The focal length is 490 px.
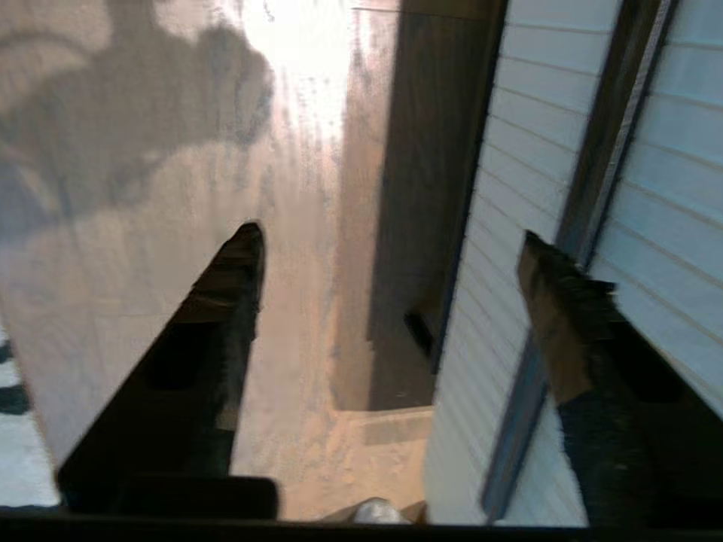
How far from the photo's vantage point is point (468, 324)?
436 millimetres

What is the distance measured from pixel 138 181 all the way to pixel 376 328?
31.7cm

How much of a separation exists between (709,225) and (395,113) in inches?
13.04

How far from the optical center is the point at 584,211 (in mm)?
261

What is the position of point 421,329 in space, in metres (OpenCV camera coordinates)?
(0.072, 0.071, 0.590)

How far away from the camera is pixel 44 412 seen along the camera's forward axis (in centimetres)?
54.5

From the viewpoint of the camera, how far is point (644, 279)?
0.238 m

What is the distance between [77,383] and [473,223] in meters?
0.468

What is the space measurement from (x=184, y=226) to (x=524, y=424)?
0.363 metres

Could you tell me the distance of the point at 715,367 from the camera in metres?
0.204

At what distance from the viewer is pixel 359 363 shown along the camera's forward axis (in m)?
0.625

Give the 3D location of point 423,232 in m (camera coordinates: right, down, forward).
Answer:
(0.070, -0.044, 0.556)

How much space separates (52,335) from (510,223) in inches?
18.72

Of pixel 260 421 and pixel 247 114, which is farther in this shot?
pixel 260 421

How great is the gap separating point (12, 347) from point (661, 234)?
58.8 centimetres

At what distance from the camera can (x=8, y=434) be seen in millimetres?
542

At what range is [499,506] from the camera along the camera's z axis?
1.214 feet

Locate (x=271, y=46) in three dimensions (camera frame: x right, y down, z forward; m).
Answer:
(-0.081, -0.201, 0.429)

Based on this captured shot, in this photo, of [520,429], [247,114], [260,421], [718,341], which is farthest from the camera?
[260,421]

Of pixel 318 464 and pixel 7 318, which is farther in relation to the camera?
pixel 318 464

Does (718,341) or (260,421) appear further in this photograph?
(260,421)

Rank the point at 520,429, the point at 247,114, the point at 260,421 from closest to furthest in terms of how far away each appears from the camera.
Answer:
the point at 520,429
the point at 247,114
the point at 260,421

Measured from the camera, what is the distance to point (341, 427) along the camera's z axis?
0.671 meters
